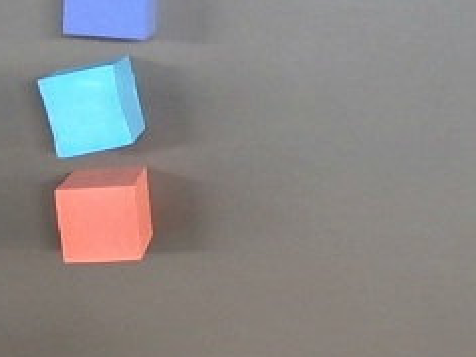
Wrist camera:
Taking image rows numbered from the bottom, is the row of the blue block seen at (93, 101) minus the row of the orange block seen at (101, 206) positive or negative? positive
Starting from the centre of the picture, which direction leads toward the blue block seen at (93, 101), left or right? left
